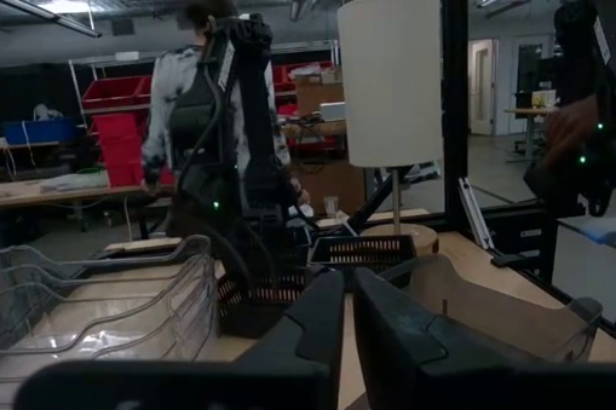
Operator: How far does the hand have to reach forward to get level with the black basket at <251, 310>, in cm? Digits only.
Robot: 34
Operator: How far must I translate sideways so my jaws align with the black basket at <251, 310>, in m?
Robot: 0.10 to the left
